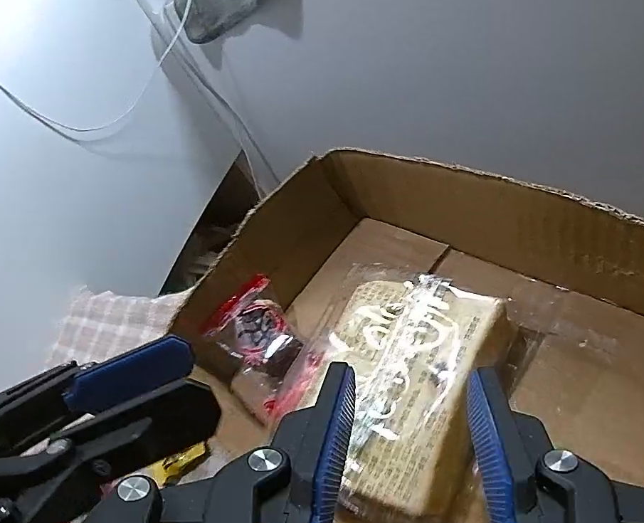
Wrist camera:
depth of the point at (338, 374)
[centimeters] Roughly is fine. 11cm
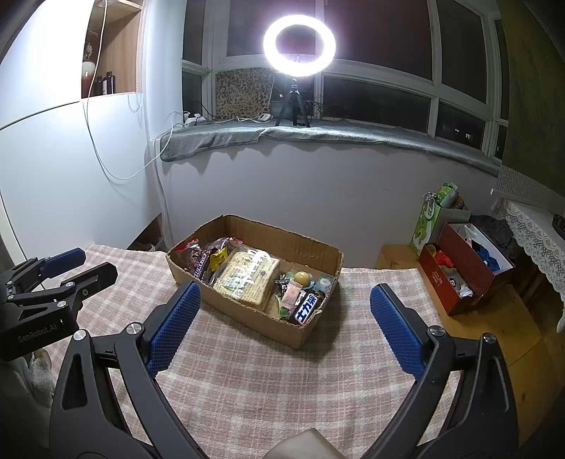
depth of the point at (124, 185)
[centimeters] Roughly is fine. 59cm
